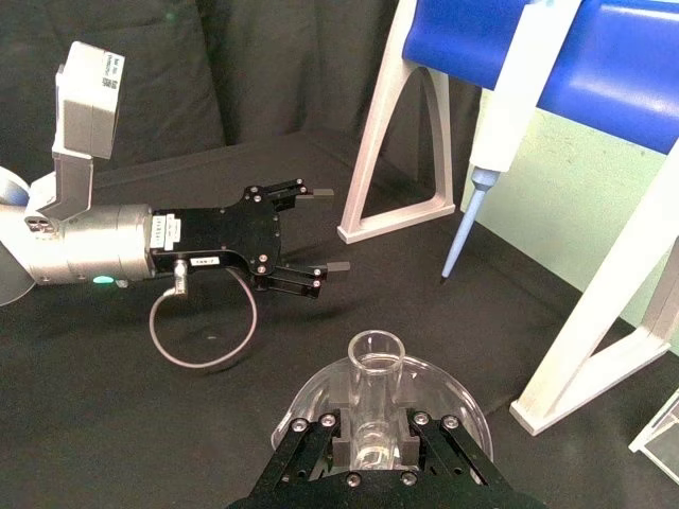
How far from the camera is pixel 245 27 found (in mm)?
647

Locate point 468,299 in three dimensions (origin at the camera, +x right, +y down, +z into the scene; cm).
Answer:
(13.5, 4.6, 43.4)

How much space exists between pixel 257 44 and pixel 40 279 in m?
0.53

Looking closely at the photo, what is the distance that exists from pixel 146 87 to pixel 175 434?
0.52 m

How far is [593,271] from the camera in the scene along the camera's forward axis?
0.74 metres

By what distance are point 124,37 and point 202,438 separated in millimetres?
543

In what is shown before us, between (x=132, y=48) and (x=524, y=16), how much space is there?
53.8 centimetres

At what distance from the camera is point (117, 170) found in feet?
2.16

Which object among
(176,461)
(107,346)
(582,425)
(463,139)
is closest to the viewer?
(176,461)

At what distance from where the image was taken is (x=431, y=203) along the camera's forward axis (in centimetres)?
56.3

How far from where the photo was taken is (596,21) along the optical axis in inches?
9.85

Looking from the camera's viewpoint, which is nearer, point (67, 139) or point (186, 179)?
point (67, 139)

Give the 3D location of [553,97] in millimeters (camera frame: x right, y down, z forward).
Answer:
(144, -106, 277)

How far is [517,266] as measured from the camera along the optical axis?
0.48 meters

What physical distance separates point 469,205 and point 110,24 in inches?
21.28

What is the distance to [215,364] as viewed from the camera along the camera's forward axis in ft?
1.19

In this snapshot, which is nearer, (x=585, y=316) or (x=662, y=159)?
(x=585, y=316)

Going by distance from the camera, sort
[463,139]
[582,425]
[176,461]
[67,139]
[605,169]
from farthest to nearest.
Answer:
[463,139]
[605,169]
[582,425]
[176,461]
[67,139]

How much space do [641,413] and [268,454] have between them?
0.960 ft

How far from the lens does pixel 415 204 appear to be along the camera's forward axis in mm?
580

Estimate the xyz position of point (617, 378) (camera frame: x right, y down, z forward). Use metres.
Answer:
(0.228, 0.100, 0.338)

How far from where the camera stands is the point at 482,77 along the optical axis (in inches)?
12.84

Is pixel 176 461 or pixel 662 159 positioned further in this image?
pixel 662 159
